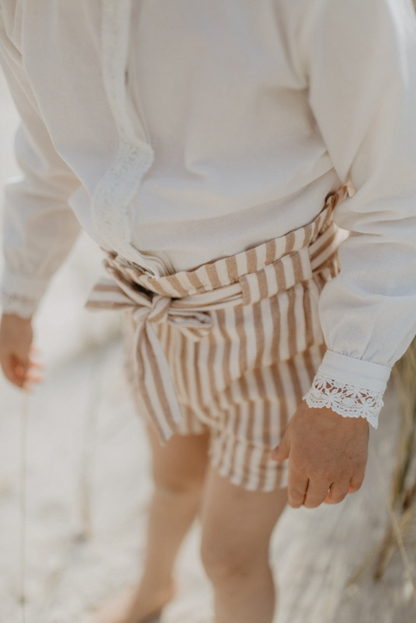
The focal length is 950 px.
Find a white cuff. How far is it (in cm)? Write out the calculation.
Location: (349, 387)
Endpoints: (313, 380), (383, 393)
Apparent size = √((383 − 313)² + (393 − 380)²) = 71 px
True size ≈ 6.5 cm
Depth = focal length × true size / apparent size = 950 × 6.5 / 71 = 87.0 cm
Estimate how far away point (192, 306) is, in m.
0.966
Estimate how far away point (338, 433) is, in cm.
87.1
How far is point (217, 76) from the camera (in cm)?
82.2
